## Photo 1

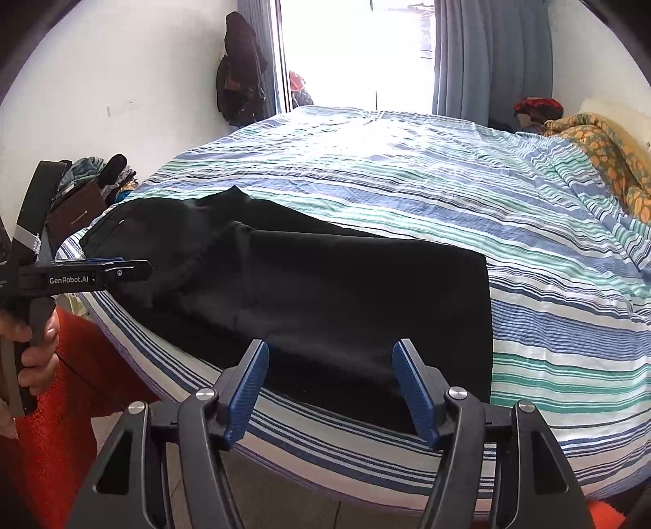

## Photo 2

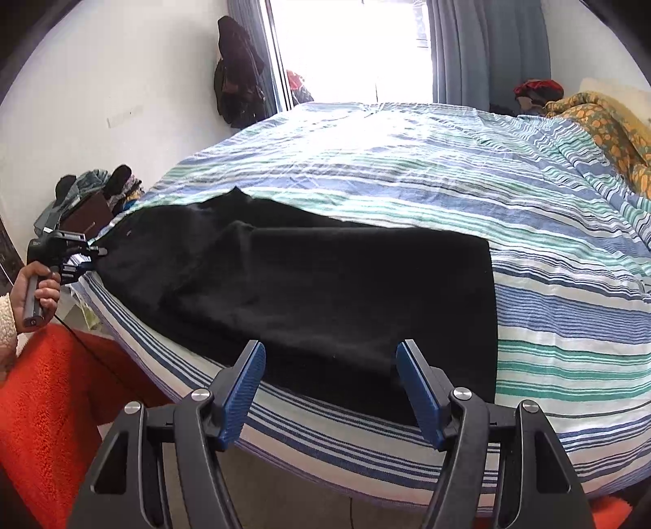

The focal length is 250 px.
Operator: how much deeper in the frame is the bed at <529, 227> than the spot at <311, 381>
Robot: The difference in camera distance, the bed at <529, 227> minus the spot at <311, 381>, is 0.118 metres.
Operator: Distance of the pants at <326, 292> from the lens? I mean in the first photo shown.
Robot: The camera sees the pants at <326, 292> at a depth of 0.213 metres.
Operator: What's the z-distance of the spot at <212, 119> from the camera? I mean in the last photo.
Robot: The camera sees the spot at <212, 119> at a depth of 1.987 metres.
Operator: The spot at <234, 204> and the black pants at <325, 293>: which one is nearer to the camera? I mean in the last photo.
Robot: Of the spot at <234, 204> and the black pants at <325, 293>, the shallower in depth is the black pants at <325, 293>.
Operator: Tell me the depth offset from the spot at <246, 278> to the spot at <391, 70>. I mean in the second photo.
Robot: The spot at <391, 70> is more remote from the camera than the spot at <246, 278> by 1.640 metres.
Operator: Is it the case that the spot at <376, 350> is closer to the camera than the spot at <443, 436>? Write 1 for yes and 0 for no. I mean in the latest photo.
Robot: 0
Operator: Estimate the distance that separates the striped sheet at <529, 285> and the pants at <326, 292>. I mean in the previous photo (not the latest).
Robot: The distance of the striped sheet at <529, 285> from the pants at <326, 292> is about 0.228 metres.
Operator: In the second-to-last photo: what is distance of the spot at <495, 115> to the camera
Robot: The distance between the camera and the spot at <495, 115> comes out to 1.543 metres.
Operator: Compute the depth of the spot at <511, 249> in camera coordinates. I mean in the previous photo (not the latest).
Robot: Along the camera's viewing axis, the spot at <511, 249> is 0.286 metres out.
